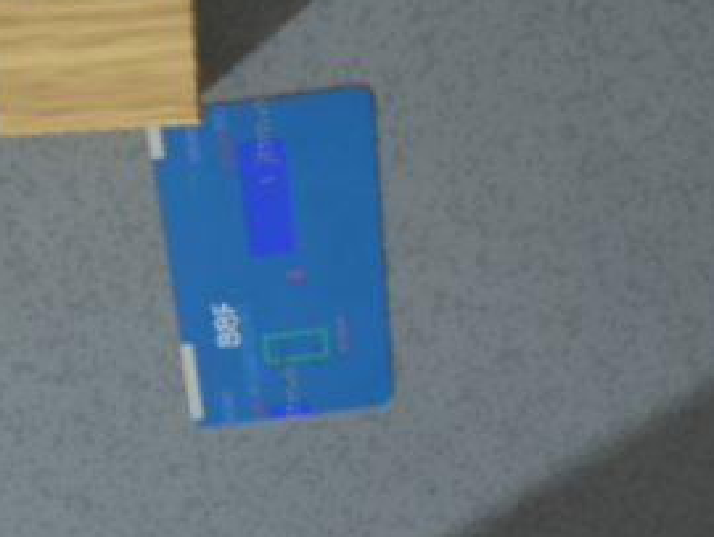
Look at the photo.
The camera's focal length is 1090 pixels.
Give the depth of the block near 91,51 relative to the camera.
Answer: approximately 8.9 in
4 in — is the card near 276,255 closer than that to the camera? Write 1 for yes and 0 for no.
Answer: 0
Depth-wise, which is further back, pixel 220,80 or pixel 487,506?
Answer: pixel 487,506
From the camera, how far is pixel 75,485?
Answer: approximately 11.6 in
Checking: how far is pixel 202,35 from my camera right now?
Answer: approximately 10.2 in
